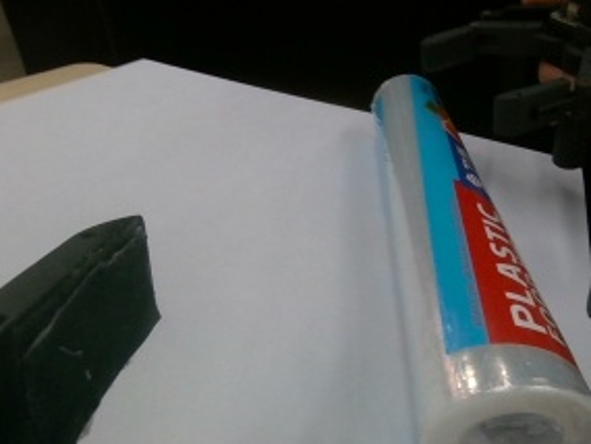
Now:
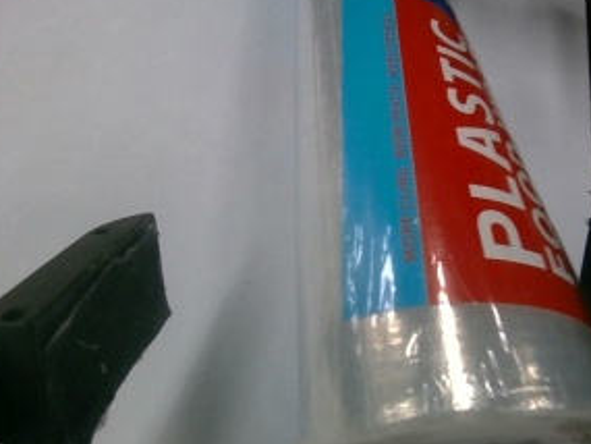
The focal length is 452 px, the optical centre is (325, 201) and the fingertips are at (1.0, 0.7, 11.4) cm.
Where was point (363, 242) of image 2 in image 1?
[450, 320]
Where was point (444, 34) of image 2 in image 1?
[485, 211]
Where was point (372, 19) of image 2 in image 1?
[443, 203]
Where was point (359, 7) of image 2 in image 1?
[434, 195]
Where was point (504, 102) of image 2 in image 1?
[525, 253]
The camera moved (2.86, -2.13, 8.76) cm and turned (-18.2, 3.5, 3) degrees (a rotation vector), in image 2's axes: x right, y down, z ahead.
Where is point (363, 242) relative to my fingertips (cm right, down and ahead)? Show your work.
Match in image 1: (450, 320)
Lens distortion: small
With the camera's turn undone = (450, 320) rotated by (18.2, -3.5, -3) degrees = (419, 167)
Parallax in y = 167 - 242 = -75 px
Pixels from centre = 167 - 201 = -34 px
Depth = (focal length * move down - pixels from centre * move ahead) / parallax = (452 * (-2.13) - (-34) * 8.76) / (-75) = (-962.76 - (-297.84)) / (-75) = -664.92 / (-75) = 8.9 cm
Right of the camera = (x - centre x) * depth / focal length = (363 - 325) * 8.9 / 452 = 0.7 cm
Down from the camera = (y - centre y) * depth / focal length = (242 - 201) * 8.9 / 452 = 0.8 cm
Offset = (right, down, depth) - fingertips = (0.7, 0.8, 8.9) - (1.0, 0.7, 11.4) = (-0.3, 0.1, -2.5) cm
Is that point where the fingertips would close? yes
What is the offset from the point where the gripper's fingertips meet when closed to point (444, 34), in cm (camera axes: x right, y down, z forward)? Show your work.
Match in image 1: (485, 211)
Lens distortion: small
With the camera's turn undone = (485, 211) rotated by (18.2, -3.5, -3) degrees = (458, 57)
Parallax in y = 57 - 34 = 23 px
Pixels from centre = 57 - 201 = -144 px
Depth = (focal length * move down - pixels from centre * move ahead) / parallax = (452 * (-2.13) - (-144) * 8.76) / 23 = (-962.76 - (-1261.44)) / 23 = 298.68 / 23 = 13.0 cm
Right of the camera = (x - centre x) * depth / focal length = (444 - 325) * 13.0 / 452 = 3.4 cm
Down from the camera = (y - centre y) * depth / focal length = (34 - 201) * 13.0 / 452 = -4.8 cm
Offset = (right, down, depth) - fingertips = (3.4, -4.8, 13.0) - (1.0, 0.7, 11.4) = (2.4, -5.5, 1.6) cm
Is that point where the fingertips would close? no
